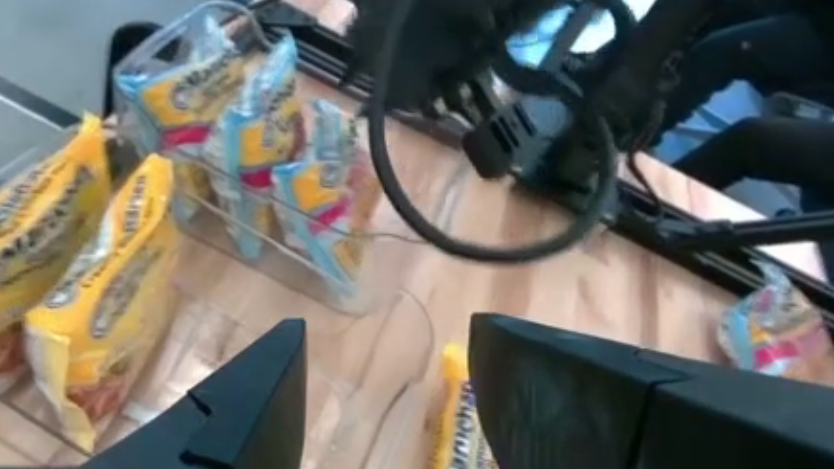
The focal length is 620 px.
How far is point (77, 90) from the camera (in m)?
1.713
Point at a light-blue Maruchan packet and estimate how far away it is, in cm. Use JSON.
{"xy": [257, 138], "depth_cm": 44.5}
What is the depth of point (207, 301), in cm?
45.7
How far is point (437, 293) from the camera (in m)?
0.536
